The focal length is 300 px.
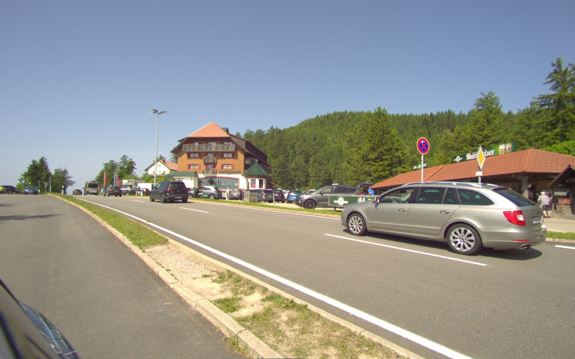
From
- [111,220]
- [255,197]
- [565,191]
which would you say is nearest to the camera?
[111,220]

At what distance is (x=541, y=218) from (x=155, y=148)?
38716 millimetres

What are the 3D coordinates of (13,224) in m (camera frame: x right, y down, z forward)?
(-9.52, 1.59, 10.57)

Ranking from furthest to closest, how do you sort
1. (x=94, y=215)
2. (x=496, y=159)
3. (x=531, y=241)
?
1. (x=496, y=159)
2. (x=94, y=215)
3. (x=531, y=241)

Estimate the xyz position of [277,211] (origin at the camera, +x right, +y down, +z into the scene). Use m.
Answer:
(-0.33, 1.76, 16.46)

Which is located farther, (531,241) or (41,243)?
(41,243)

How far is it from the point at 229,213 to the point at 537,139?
7536 cm

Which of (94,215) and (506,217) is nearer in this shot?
(506,217)

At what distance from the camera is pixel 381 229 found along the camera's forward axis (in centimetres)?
760

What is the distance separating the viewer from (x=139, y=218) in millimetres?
12249

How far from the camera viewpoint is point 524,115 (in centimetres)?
6536

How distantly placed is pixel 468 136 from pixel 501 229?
6665 centimetres

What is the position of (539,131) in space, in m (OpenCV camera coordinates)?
(46.31, -8.27, 53.86)

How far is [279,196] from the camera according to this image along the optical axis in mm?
35776

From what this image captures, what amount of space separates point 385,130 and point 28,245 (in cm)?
6734

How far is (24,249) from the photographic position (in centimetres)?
671

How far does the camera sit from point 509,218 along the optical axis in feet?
17.9

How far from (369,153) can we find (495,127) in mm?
24728

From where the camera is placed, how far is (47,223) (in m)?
11.0

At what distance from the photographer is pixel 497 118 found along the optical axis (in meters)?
59.3

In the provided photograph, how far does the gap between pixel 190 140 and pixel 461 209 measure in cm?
7973

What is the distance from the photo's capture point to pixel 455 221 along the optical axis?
20.5 feet

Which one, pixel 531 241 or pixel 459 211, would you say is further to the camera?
pixel 459 211
